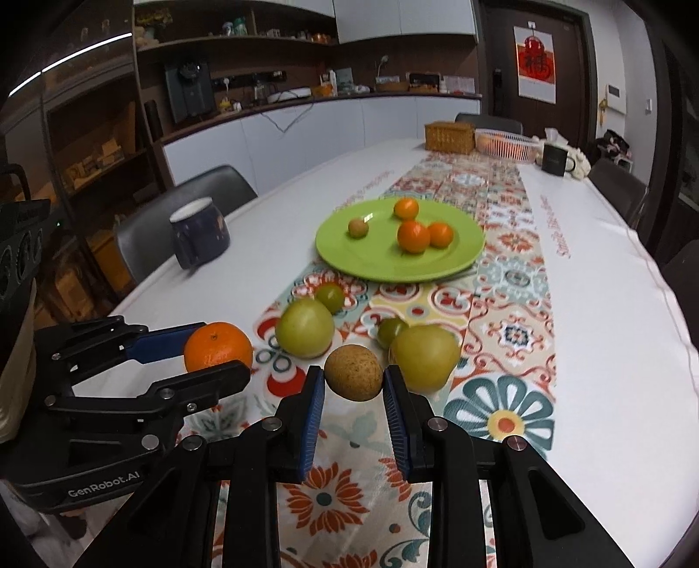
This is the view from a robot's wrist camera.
A string stretched from the yellow-green pear at (x=426, y=358) to the green apple at (x=305, y=328) would measure 9.1 cm.
The camera's distance to the grey chair at (x=192, y=192) comes out to 49.3 cm.
Measured from the camera, the green apple at (x=305, y=328) sits behind the point at (x=402, y=427) by 12.1 cm.
Of the small brown round fruit at (x=354, y=372) and the yellow-green pear at (x=426, y=358), the one with the larger depth is the yellow-green pear.
Between the small brown round fruit at (x=354, y=372) and the grey chair at (x=192, y=192), the distance is 59.5 cm.
Comparing the point at (x=325, y=122) and the point at (x=184, y=415), the more distant object is the point at (x=325, y=122).
The camera's distance to the point at (x=362, y=96) comes out to 157.2 cm.
